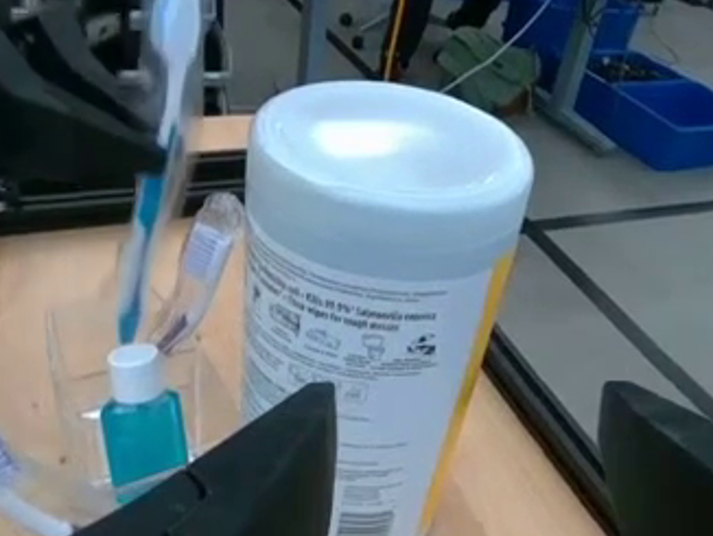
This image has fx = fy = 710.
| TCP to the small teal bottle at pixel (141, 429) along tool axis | 17.7 cm |
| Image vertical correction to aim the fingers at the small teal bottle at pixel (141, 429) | down |
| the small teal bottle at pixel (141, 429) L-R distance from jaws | 12.7 cm to the left |
